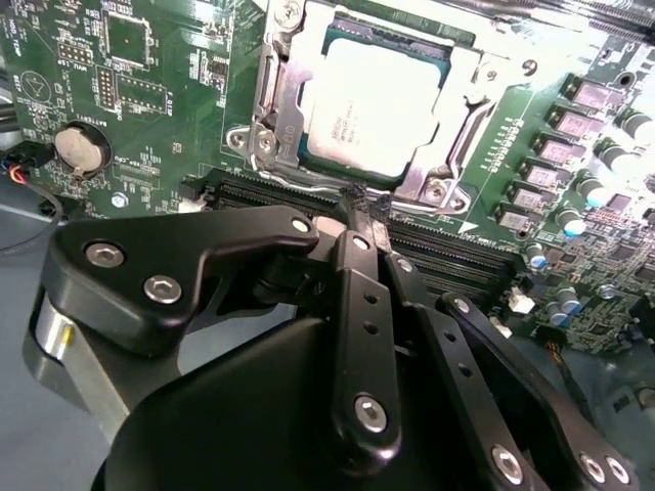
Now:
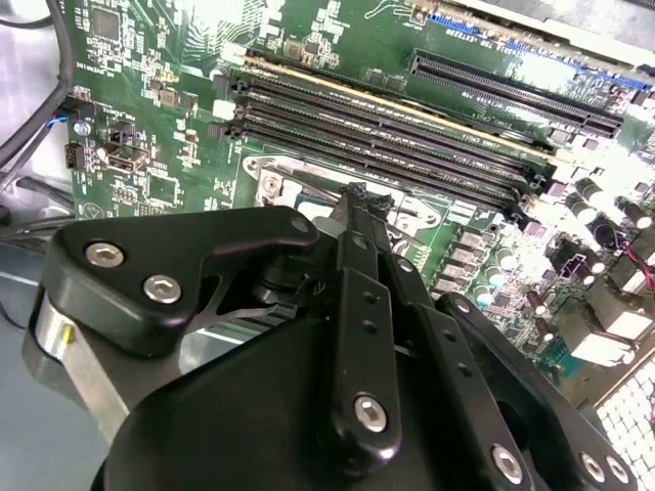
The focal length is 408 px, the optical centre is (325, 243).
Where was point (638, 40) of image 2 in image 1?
out of view
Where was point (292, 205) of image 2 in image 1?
[317, 46]
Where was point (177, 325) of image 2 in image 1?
on the gripper
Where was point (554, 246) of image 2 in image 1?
out of view
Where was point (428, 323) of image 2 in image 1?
on the gripper
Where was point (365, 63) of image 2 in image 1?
out of view
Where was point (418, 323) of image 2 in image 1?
on the gripper
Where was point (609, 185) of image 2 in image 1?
out of view
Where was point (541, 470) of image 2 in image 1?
on the gripper
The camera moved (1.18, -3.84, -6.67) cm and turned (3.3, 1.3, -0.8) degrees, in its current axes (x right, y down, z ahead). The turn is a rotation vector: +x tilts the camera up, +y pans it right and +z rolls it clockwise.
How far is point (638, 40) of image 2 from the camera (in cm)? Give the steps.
In image 1: out of view, so can't triangulate
Depth ~ 9.8 cm
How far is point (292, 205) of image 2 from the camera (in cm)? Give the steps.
In image 1: (317, 46)
Lens distortion: small
With the camera's turn undone = (317, 46) rotated by (-3.3, -1.3, 0.8) degrees = (311, 74)
Parallax in y = 74 - 205 = -131 px
Pixels from centre = 74 - 243 = -169 px
Depth = (focal length * move down - pixels from centre * move ahead) / parallax = (408 * (-3.84) - (-169) * (-6.67)) / (-131) = (-1566.72 - 1127.23) / (-131) = -2693.95 / (-131) = 20.6 cm
